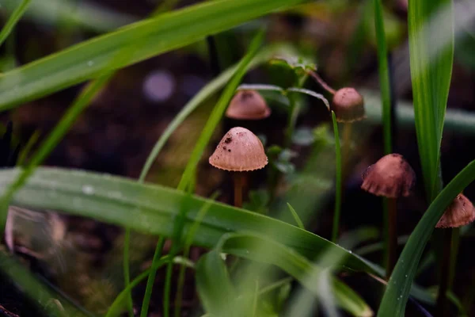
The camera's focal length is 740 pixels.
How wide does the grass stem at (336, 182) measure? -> 0.2cm
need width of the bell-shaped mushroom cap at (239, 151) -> 1.6cm
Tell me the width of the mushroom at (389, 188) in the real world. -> 1.4cm
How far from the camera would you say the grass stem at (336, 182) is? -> 22.7cm
